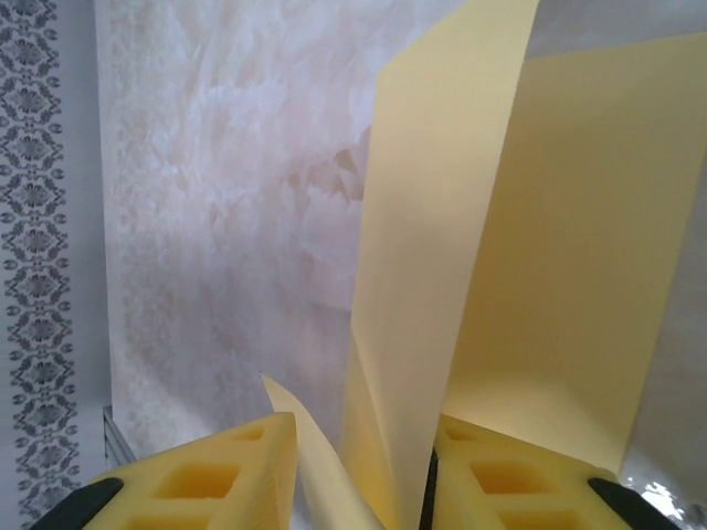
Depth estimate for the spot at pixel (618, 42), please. 92 mm
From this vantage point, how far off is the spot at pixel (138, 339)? 440 mm
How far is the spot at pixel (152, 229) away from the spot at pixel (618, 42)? 370 mm
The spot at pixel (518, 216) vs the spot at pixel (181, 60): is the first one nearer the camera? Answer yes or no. yes
